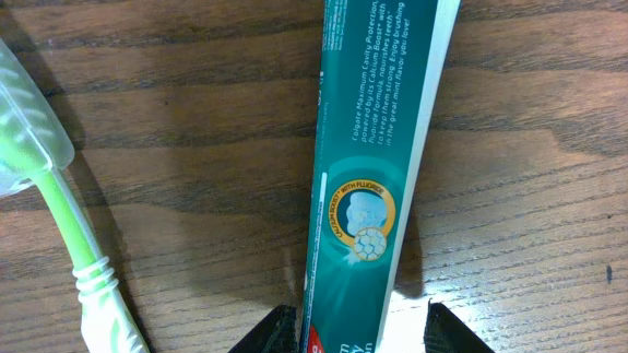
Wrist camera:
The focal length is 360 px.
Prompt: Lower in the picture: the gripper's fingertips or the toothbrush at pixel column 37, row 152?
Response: The gripper's fingertips

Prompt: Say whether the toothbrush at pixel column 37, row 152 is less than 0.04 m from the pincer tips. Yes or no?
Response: No

